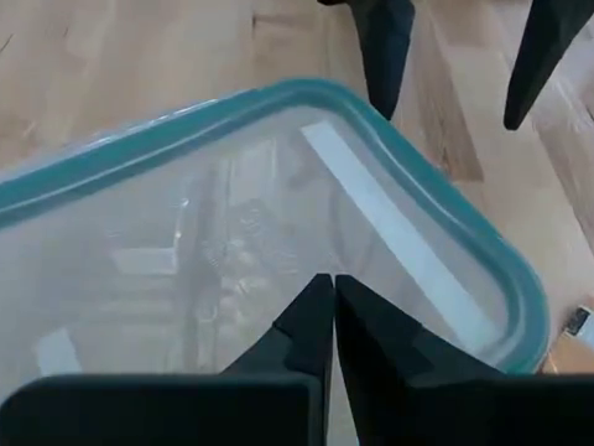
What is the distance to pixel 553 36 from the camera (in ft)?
0.532

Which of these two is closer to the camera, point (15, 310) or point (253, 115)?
point (15, 310)

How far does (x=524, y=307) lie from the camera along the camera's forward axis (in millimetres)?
172

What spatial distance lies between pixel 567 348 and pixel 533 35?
132 millimetres

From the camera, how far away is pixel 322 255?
0.586ft

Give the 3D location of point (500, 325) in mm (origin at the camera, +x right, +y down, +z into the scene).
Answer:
(86, 43, 168)

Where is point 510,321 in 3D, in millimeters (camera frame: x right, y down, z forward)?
(91, 42, 169)

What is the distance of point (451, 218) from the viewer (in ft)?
0.625

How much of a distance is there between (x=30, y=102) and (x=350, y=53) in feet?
0.612

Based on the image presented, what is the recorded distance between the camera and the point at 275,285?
17.0 cm

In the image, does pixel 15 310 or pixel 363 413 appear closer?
pixel 363 413

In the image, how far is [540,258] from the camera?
187 millimetres

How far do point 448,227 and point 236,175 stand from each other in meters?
0.105

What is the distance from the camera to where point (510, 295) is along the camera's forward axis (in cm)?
17.5

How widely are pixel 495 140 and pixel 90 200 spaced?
21.5 centimetres

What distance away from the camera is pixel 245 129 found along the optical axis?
213mm
